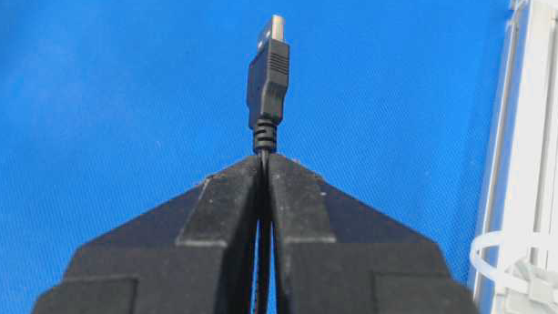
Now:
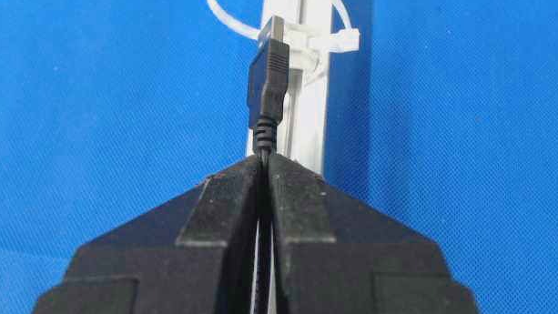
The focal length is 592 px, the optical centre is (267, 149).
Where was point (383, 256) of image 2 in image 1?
on the gripper
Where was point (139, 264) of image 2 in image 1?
on the gripper
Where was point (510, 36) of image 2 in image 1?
out of view
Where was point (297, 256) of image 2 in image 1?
on the gripper
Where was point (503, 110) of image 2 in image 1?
out of view
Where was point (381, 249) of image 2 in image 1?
on the gripper
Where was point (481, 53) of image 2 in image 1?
out of view
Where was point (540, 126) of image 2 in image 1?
out of view
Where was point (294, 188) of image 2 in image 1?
on the gripper
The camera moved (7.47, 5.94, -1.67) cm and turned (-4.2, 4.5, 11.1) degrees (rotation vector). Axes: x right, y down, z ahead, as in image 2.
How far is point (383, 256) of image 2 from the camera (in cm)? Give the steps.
In image 1: it moves with the camera, so can't triangulate
Depth ~ 8.5 cm
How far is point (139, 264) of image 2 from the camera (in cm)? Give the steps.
In image 1: it moves with the camera, so can't triangulate
Depth ~ 8.0 cm
